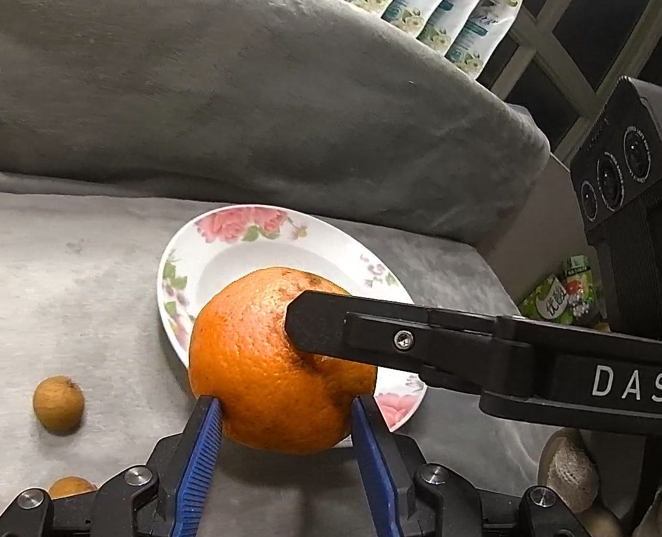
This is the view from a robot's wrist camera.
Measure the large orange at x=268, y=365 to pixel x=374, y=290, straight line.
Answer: 177 mm
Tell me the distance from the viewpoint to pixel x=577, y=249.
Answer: 685 mm
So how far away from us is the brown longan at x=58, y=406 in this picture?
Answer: 118 mm
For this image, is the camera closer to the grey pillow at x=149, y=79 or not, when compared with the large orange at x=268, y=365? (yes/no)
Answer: no
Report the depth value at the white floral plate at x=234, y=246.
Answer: 247 mm
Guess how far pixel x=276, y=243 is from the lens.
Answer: 272 mm
